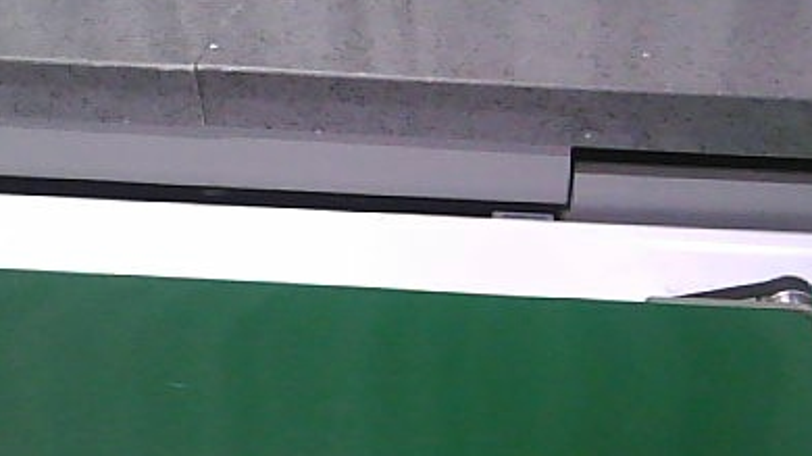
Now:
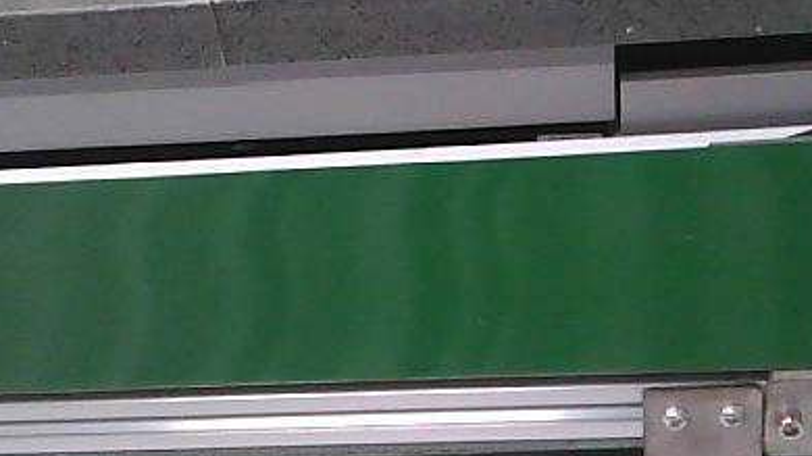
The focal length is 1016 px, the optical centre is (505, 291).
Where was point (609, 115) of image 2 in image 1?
[561, 199]
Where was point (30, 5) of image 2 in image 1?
[15, 49]
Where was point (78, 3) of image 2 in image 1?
[63, 52]
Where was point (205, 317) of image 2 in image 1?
[191, 453]
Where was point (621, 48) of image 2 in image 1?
[578, 149]
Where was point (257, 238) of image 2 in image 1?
[238, 361]
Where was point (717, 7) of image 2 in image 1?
[668, 125]
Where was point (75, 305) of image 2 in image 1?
[72, 424]
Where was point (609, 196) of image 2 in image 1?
[556, 349]
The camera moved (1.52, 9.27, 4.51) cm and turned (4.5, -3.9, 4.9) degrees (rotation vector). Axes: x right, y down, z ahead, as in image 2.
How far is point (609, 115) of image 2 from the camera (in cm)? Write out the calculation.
In image 1: (561, 199)
Lens distortion: small
Corrected for the turn = (561, 199) rotated by (-4.5, 3.9, -4.9) degrees = (626, 271)
Shift in y = 271 − 115 = 156 px
Pixels from centre = 271 − 291 = -20 px
Depth = (focal length × move down − pixels from centre × move ahead) ÷ shift = (1016 × 9.27 − (-20) × 4.51) ÷ 156 = (9418.32 − (-90.2)) ÷ 156 = 9508.52 ÷ 156 = 61.0 cm
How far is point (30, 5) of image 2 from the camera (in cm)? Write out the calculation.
In image 1: (15, 49)
Lens distortion: small
Corrected for the turn = (15, 49) rotated by (-4.5, 3.9, -4.9) degrees = (89, 176)
Shift in y = 176 − 5 = 171 px
Pixels from centre = 176 − 291 = -115 px
Depth = (focal length × move down − pixels from centre × move ahead) ÷ shift = (1016 × 9.27 − (-115) × 4.51) ÷ 171 = (9418.32 − (-518.65)) ÷ 171 = 9936.97 ÷ 171 = 58.1 cm
